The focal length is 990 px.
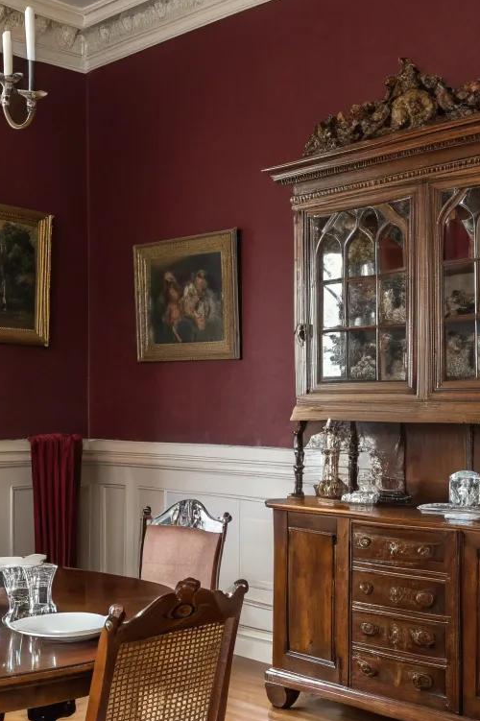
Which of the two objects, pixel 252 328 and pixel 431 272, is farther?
pixel 252 328

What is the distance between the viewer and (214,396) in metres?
5.57

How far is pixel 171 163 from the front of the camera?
5884 mm

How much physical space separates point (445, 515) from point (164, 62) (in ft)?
11.2

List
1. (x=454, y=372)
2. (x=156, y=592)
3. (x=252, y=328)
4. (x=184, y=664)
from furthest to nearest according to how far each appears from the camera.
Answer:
(x=252, y=328)
(x=454, y=372)
(x=156, y=592)
(x=184, y=664)

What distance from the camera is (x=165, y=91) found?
5.94m

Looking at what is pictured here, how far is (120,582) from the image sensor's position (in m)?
3.18

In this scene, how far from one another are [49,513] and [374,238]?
8.63 feet

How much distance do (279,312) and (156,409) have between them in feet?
3.69

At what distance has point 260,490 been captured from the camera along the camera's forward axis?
5.26 m

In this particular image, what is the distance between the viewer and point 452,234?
4.05m

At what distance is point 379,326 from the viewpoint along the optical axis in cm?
426

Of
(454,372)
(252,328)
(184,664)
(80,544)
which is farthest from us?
(80,544)

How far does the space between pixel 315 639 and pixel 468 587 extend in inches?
33.7

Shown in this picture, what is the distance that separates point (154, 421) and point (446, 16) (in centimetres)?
276

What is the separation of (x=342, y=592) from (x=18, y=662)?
2.16m

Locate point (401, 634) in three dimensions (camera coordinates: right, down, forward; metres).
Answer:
(0.65, 1.09, 3.91)

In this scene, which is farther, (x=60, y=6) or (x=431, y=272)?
(x=60, y=6)

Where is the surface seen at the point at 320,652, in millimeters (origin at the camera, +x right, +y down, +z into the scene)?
(346, 1260, 4226)

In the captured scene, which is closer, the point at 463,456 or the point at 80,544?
the point at 463,456

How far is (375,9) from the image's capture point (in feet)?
15.9

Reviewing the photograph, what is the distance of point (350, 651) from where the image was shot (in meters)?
4.09

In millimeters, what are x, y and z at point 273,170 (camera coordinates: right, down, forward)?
(156, -887, 4710)
